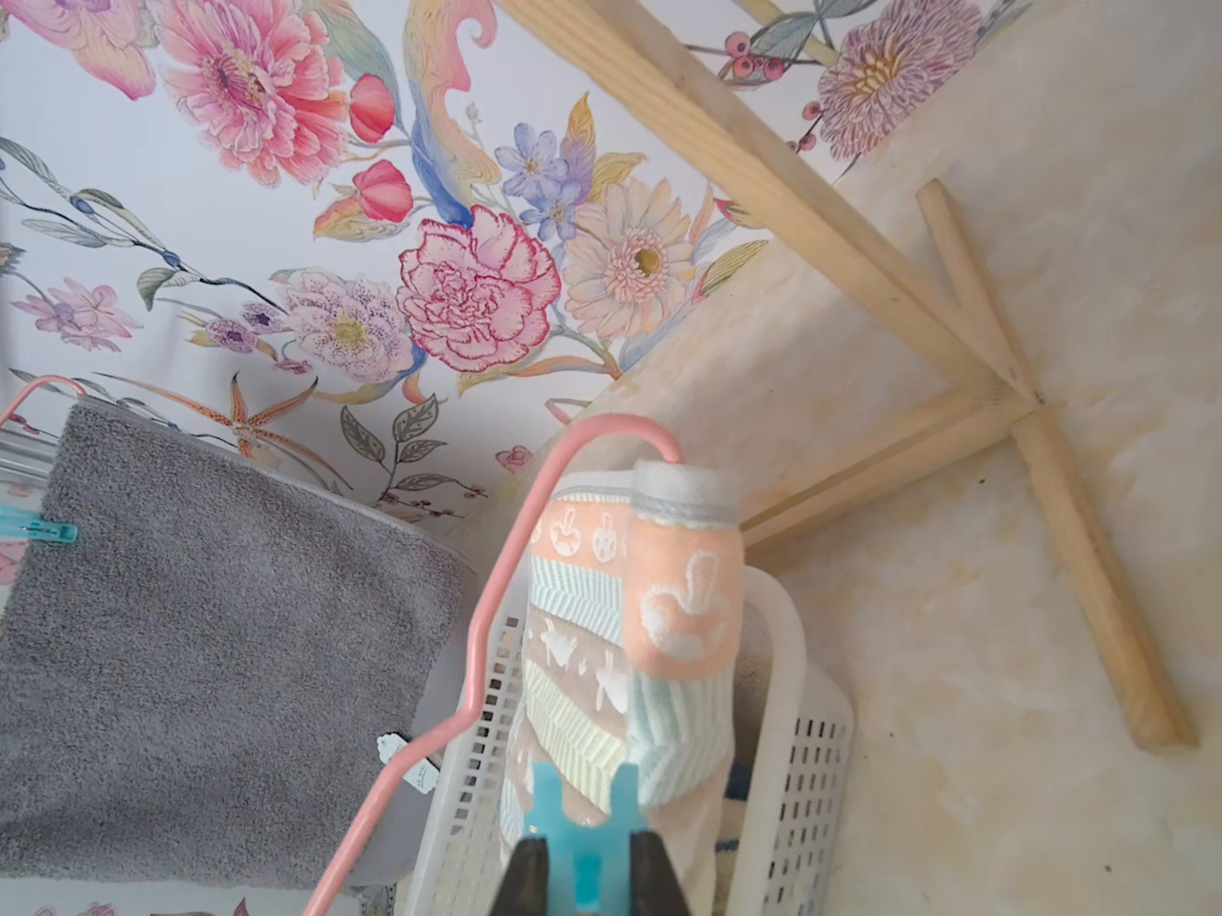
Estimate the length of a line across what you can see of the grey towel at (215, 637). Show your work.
True size ≈ 35.3 cm
Opposite edges: (122, 880), (277, 479)
Size in the image = √((277 − 122)² + (880 − 479)²) = 430 px
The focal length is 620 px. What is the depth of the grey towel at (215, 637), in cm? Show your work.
Distance = focal length × true size ÷ size in the image = 620 × 35.3 ÷ 430 = 50.9 cm
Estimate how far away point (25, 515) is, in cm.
43.1
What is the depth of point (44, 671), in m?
0.467
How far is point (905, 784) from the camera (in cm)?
28.0
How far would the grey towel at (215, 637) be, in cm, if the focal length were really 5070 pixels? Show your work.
Distance = focal length × true size ÷ size in the image = 5070 × 35.3 ÷ 430 = 416.2 cm
